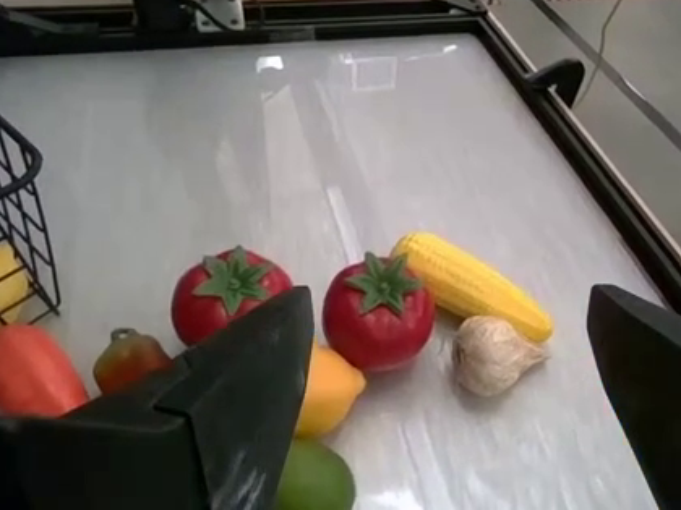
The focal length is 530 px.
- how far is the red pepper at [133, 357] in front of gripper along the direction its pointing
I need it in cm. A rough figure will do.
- approx. 16 centimeters
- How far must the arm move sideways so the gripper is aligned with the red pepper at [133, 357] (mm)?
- 163 millimeters to the left
